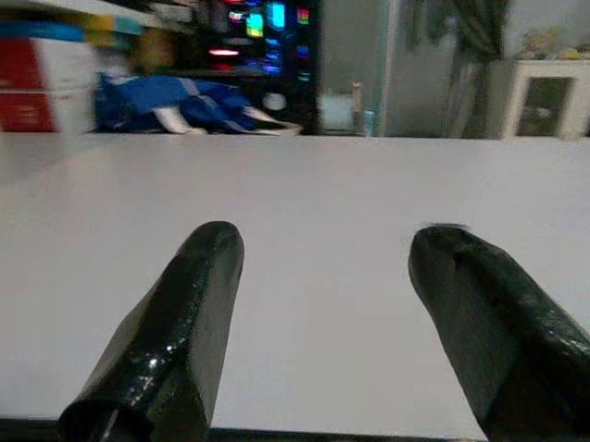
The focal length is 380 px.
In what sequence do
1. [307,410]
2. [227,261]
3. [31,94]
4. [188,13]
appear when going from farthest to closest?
[188,13], [31,94], [307,410], [227,261]

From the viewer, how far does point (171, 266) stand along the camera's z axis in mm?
75

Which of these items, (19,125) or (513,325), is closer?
(513,325)

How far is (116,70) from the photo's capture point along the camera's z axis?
93.6 cm

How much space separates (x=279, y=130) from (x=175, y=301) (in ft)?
2.975

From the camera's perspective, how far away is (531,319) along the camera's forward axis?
6.2 cm

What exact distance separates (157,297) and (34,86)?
3.042 feet

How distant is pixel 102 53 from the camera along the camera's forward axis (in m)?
0.891

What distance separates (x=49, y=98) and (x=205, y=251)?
89.8cm

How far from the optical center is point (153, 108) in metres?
0.815

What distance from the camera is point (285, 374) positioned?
192 millimetres

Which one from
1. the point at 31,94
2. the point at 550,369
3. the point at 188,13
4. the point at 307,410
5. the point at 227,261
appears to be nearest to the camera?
the point at 550,369

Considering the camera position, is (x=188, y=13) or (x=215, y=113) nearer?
(x=215, y=113)

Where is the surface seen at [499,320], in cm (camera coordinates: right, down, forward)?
(3.6, 1.8, 6.7)

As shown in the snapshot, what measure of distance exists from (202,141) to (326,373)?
63.4 cm

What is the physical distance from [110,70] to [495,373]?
1.058 m

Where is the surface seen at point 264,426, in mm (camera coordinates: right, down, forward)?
(-13, 91, 166)

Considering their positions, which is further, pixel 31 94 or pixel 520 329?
pixel 31 94

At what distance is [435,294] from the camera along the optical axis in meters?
0.091

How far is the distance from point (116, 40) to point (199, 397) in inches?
40.20

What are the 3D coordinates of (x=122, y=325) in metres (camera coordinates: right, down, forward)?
(-0.029, 0.018, 0.064)

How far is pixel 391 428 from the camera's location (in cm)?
15.9

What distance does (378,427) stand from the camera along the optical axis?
0.161 m
